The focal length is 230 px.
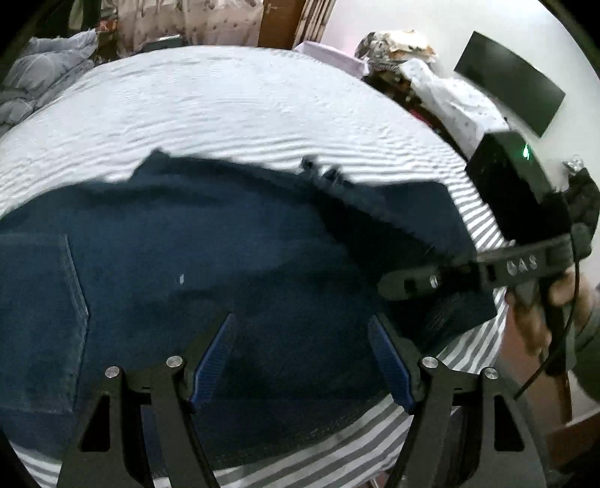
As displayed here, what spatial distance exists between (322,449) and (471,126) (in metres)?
1.758

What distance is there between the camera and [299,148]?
0.899 feet

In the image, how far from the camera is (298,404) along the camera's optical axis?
12.5cm

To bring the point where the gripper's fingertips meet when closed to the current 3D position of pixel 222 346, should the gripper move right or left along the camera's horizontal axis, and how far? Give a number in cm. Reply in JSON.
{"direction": "left", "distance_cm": 3.3}

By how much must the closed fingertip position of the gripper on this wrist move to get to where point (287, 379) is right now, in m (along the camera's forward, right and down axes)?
(0.001, -0.009, 0.046)

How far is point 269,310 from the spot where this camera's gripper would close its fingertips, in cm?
3.3

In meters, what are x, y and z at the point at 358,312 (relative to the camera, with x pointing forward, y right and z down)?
(0.173, 0.045, 0.046)

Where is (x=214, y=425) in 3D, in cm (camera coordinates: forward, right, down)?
(10.0, -5.1, 10.1)

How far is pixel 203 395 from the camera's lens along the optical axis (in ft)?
0.200

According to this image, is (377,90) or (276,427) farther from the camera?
(377,90)

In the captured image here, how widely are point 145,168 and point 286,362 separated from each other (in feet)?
0.712

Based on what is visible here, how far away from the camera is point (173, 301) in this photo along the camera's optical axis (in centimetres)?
13.5

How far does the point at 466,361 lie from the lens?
193mm

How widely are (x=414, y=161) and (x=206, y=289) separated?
1.369 ft

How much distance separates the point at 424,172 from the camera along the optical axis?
0.367 metres

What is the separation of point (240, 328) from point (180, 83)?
1.674ft

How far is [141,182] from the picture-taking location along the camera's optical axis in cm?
17.1

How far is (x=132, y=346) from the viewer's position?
0.109 meters

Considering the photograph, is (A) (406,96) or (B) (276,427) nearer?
(B) (276,427)

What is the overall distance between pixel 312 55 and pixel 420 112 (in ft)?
4.813

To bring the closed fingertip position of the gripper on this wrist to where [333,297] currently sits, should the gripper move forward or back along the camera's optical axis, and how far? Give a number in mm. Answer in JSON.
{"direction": "forward", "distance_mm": 43}

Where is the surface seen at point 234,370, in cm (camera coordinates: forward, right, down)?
(12.5, -4.1, 7.2)

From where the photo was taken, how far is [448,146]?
61.5 centimetres

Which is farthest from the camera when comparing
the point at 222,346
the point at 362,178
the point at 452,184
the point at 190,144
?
the point at 452,184

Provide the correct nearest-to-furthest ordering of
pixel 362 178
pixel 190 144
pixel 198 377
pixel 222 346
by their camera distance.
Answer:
pixel 198 377 → pixel 222 346 → pixel 190 144 → pixel 362 178

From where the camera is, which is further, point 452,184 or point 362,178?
point 452,184

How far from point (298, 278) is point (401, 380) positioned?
0.117 meters
